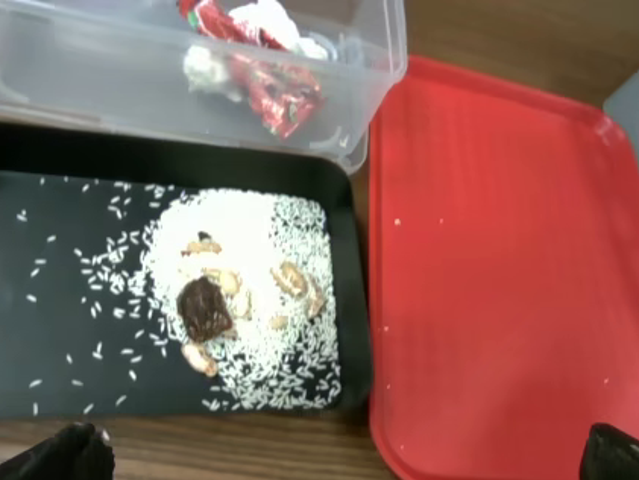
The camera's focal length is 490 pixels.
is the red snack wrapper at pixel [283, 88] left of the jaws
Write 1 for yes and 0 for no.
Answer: 1
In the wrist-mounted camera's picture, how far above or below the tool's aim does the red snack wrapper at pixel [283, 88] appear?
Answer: Up by 38 mm.
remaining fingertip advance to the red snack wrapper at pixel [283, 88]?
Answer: 297 mm.
